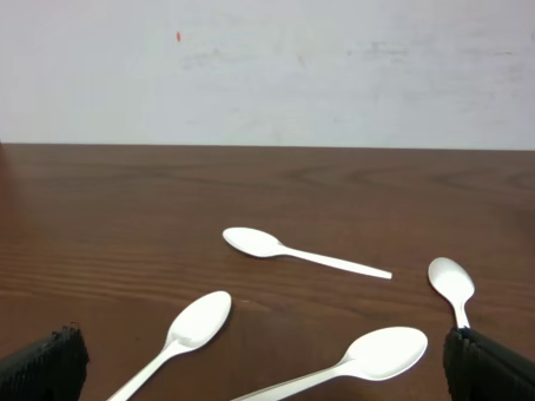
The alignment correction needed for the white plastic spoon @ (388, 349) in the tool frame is 3.6 inches to the right and 5.4 inches down.
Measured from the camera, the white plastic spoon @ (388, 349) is 10.8 inches away.
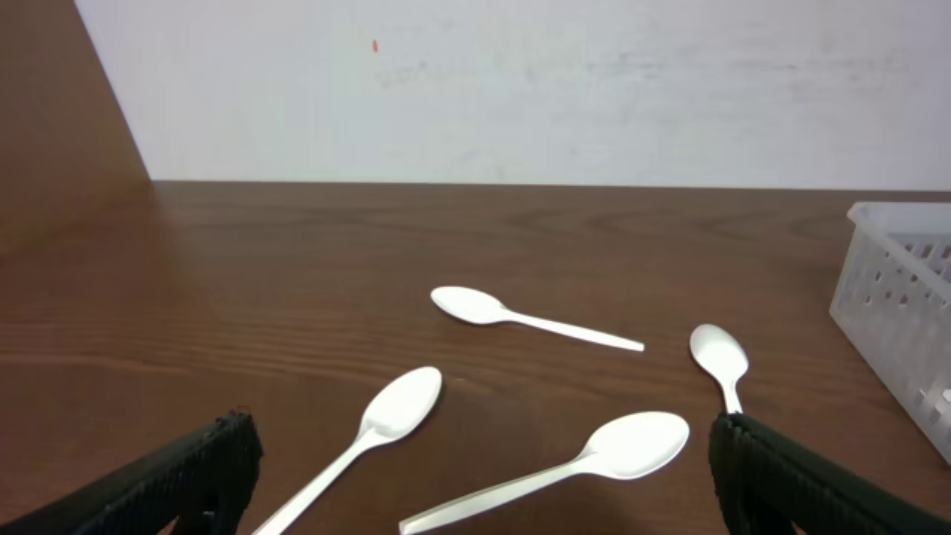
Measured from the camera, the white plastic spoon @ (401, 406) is 12.0 inches away.
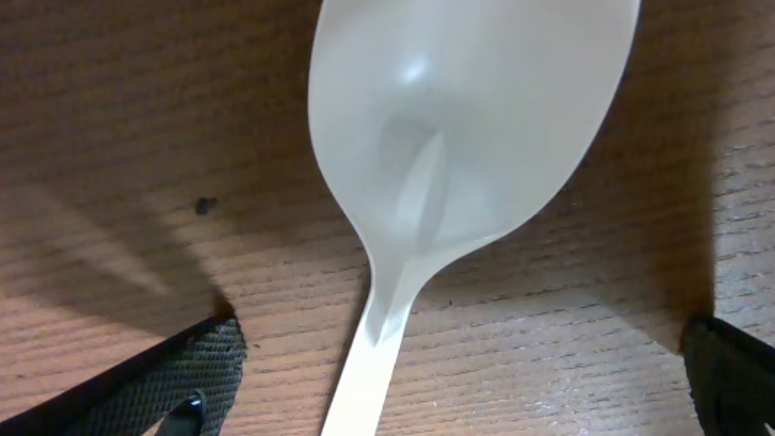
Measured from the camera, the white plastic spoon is 2.6 inches away.
